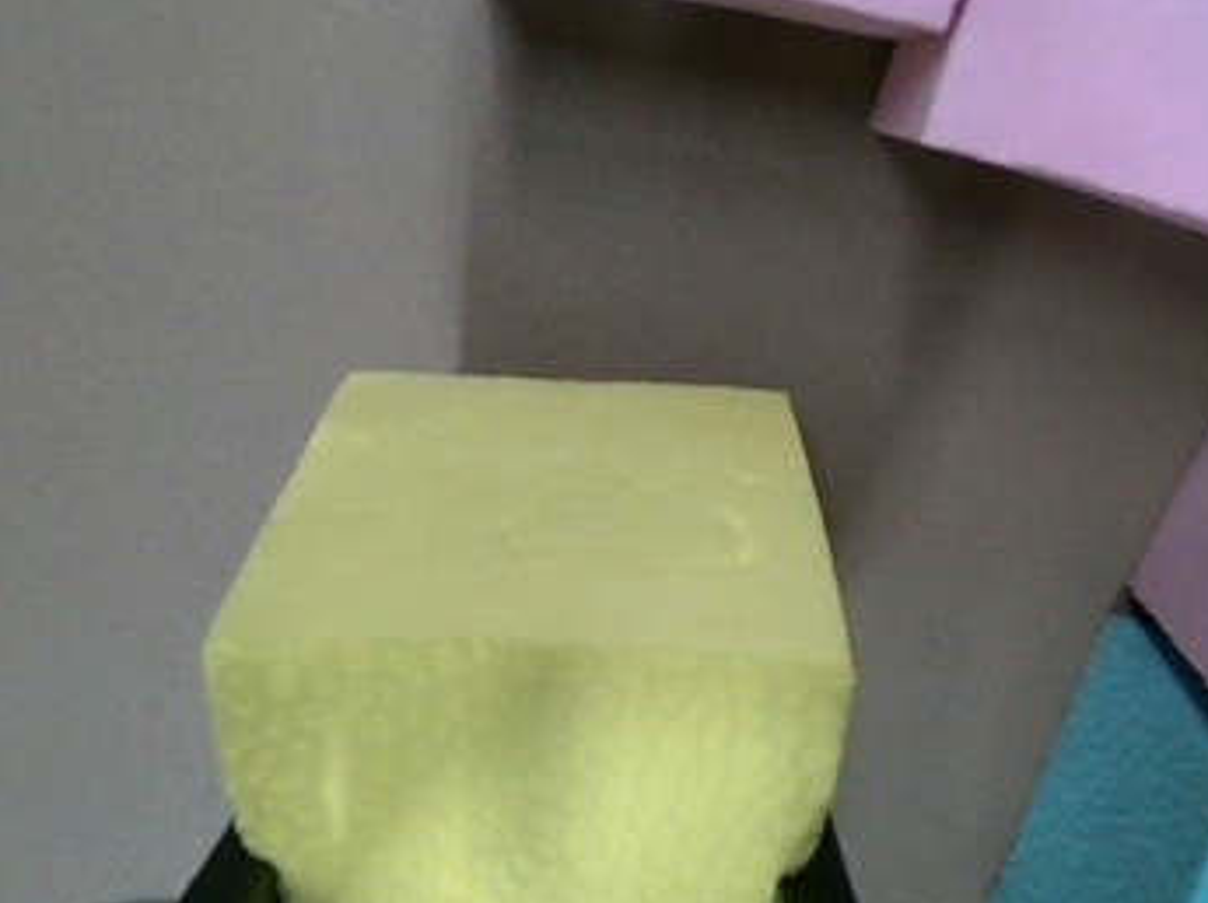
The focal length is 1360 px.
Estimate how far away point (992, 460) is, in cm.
20.9
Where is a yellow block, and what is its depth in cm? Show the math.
Position in the image: (530, 673)
Opposite edges: (218, 738), (834, 764)
Apparent size = √((834 - 218)² + (764 - 738)²) = 617 px
Real size ≈ 5.9 cm
Depth = focal length · real size / apparent size = 1360 · 5.9 / 617 = 13.0 cm
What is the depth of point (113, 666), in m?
0.230
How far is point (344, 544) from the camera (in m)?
0.141
